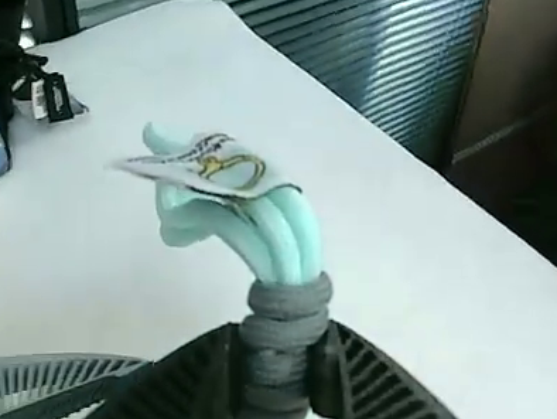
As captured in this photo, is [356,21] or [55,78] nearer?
[55,78]

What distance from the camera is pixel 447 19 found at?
3.661 ft

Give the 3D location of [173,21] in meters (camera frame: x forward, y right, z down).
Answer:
(0.713, -0.115, -0.204)

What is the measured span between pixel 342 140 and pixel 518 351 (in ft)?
0.822

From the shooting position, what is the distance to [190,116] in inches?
24.16

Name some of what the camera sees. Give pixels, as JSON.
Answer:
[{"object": "gathered pouch", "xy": [262, 231]}]

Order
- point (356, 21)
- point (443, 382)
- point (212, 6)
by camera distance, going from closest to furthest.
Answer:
point (443, 382) < point (212, 6) < point (356, 21)

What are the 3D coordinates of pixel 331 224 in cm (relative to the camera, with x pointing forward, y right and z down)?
(53.6, 4.5, 1.3)

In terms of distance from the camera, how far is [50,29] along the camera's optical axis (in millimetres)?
680

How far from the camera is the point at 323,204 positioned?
550 millimetres

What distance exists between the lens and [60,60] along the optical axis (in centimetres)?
66.0

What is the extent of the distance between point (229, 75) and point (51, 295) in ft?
0.974

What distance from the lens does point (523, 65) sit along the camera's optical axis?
1.236m

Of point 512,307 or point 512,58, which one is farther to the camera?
point 512,58

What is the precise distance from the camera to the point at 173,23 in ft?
2.334

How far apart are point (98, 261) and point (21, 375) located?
0.899 feet

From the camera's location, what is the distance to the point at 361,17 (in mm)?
999

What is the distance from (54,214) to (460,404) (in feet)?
1.133
